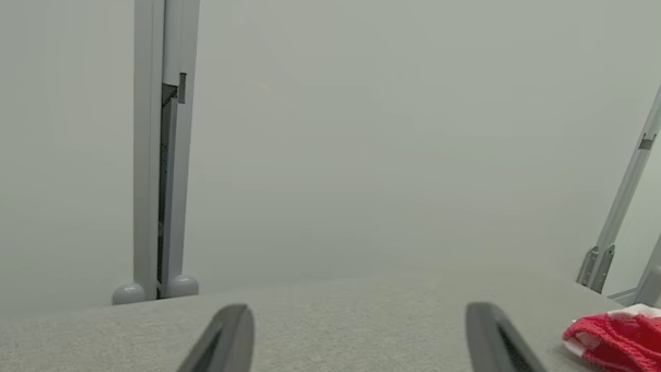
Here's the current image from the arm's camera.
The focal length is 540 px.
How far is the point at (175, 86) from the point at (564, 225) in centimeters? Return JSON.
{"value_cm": 83.3}
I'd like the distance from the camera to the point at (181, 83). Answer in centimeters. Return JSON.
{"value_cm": 65.5}
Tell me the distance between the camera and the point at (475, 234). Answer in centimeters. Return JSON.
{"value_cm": 99.0}
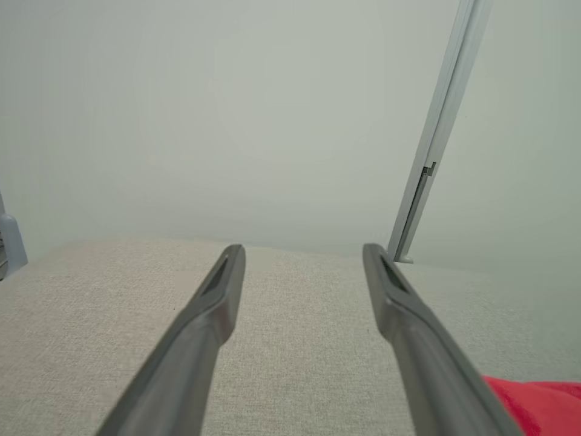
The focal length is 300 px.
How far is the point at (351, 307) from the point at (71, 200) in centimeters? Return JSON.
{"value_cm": 70.1}
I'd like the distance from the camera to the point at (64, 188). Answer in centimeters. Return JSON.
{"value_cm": 70.3}
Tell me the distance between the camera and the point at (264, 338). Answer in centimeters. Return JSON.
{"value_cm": 29.3}
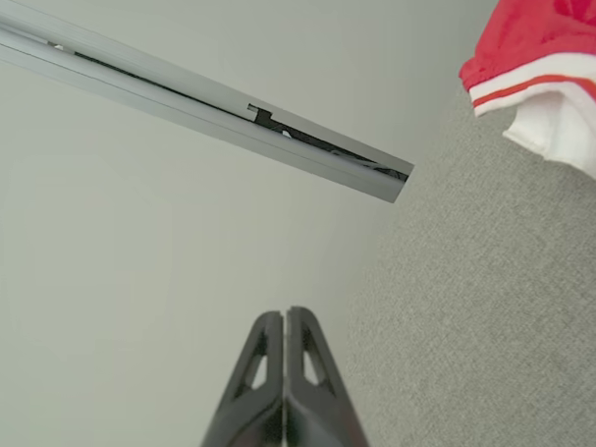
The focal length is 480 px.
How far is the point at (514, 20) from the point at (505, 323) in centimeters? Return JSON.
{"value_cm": 13.3}
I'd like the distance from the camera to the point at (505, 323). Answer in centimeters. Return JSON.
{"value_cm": 22.9}
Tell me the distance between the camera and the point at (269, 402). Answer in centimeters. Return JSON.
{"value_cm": 7.8}
